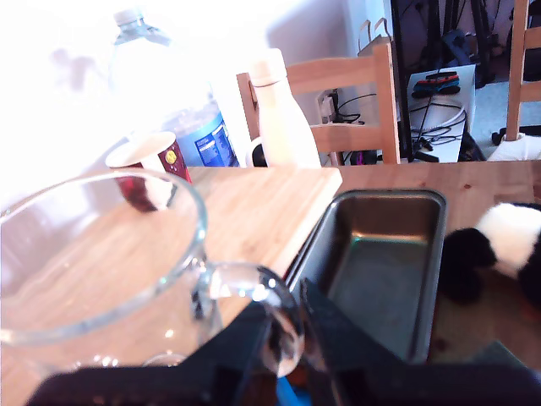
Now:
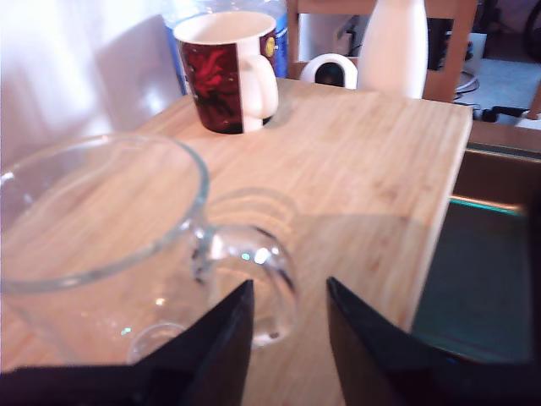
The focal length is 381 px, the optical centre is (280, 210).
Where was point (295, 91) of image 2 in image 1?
[216, 177]
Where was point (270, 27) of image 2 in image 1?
[169, 143]
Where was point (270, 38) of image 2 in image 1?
[169, 151]
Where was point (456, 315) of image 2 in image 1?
hidden
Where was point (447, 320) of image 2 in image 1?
hidden
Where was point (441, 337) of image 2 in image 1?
hidden
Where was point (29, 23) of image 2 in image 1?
[26, 166]
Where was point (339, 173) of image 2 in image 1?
[222, 238]
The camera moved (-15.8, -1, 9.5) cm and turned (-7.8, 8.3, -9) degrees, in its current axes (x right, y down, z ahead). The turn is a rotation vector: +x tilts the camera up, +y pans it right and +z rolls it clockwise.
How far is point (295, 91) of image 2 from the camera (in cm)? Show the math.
Match in image 1: (216, 177)
Lens distortion: small
Corrected for the turn = (216, 177) rotated by (7.8, -8.3, 9) degrees = (166, 107)
Parallax in x = 166 − 295 = -129 px
Pixels from centre = 166 − 280 = -114 px
Depth = (focal length × move right − pixels from centre × move ahead) / parallax = (381 × (-15.8) − (-114) × 9.5) / (-129) = (-6019.8 − (-1083)) / (-129) = -4936.8 / (-129) = 38.3 cm
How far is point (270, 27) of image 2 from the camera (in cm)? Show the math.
Match in image 1: (169, 143)
Lens distortion: small
Corrected for the turn = (169, 143) rotated by (7.8, -8.3, 9) degrees = (118, 60)
Parallax in x = 118 − 270 = -152 px
Pixels from centre = 118 − 280 = -162 px
Depth = (focal length × move right − pixels from centre × move ahead) / parallax = (381 × (-15.8) − (-162) × 9.5) / (-152) = (-6019.8 − (-1539)) / (-152) = -4480.8 / (-152) = 29.5 cm
